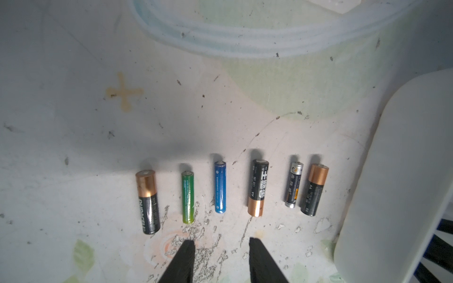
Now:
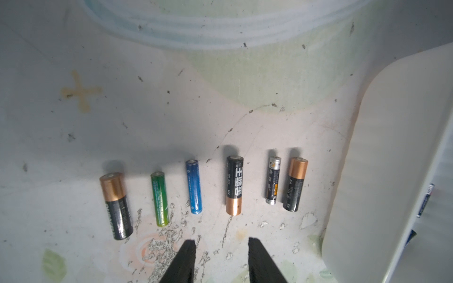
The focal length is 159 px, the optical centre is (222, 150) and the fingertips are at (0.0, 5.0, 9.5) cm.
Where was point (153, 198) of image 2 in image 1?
[182, 196]
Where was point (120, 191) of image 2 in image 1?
[153, 188]
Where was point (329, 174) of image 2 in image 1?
[346, 181]
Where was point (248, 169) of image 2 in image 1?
[270, 173]
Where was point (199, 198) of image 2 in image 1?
[224, 198]
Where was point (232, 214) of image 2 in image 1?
[254, 215]
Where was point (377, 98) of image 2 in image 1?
[399, 112]
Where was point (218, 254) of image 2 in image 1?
[235, 253]
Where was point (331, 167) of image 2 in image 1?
[348, 175]
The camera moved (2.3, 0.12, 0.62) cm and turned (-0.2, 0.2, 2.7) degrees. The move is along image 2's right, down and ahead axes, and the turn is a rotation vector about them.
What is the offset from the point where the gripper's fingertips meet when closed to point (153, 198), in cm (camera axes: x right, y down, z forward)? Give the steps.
In image 1: (182, 196)
Lens distortion: small
Without the rotation = (182, 196) rotated by (0.2, -0.2, -2.7) degrees = (184, 197)
Disparity in x = 184 - 153 = 31 px
Pixels from centre = 184 - 222 = -38 px
Depth = (focal length * move right - pixels from centre * move ahead) / disparity = (159 * 2.3 - (-38) * 0.62) / 31 = (365.7 - (-23.56)) / 31 = 389.26 / 31 = 12.6 cm
Right of the camera: about -5.4 cm
Down from the camera: about 3.6 cm
From the fingertips = (right, down, depth) - fingertips = (-5.4, 3.6, 12.6) - (0.0, 5.0, 9.5) = (-5.4, -1.4, 3.1) cm
Between the fingers? no
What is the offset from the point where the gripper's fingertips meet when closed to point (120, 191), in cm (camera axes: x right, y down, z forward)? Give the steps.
In image 1: (153, 188)
Lens distortion: small
Without the rotation = (153, 188) rotated by (0.2, -0.2, -2.7) degrees = (154, 191)
Disparity in x = 154 - 120 = 34 px
Pixels from centre = 154 - 222 = -68 px
Depth = (focal length * move right - pixels from centre * move ahead) / disparity = (159 * 2.3 - (-68) * 0.62) / 34 = (365.7 - (-42.16)) / 34 = 407.86 / 34 = 12.0 cm
Right of the camera: about -7.7 cm
Down from the camera: about 2.9 cm
From the fingertips = (right, down, depth) - fingertips = (-7.7, 2.9, 12.0) - (0.0, 5.0, 9.5) = (-7.7, -2.1, 2.5) cm
Between the fingers? no
